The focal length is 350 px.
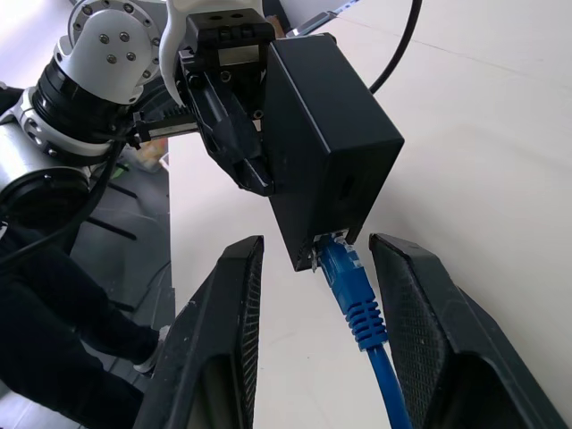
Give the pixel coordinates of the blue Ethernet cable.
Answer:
[349,290]

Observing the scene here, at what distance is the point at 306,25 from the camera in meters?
0.69

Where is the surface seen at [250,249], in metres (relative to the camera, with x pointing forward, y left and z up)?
(0.086, 0.007, -0.009)

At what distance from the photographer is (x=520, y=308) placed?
0.626ft

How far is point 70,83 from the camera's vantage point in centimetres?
21.2

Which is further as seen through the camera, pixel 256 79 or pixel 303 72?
pixel 256 79

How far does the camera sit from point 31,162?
24.1 centimetres

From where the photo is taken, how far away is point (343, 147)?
0.08 m

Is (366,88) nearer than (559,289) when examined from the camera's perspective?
Yes

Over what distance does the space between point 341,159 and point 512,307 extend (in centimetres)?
17.2

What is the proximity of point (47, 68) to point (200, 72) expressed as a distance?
0.447 feet

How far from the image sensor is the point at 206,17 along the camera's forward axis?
15.7 cm

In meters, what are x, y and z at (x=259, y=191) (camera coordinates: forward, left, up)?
(0.119, 0.007, 0.008)

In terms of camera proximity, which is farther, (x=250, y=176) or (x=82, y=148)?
(x=82, y=148)

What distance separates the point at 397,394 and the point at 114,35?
219 mm

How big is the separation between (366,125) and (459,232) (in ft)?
0.61

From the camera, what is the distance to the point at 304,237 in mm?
110

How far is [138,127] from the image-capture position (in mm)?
173
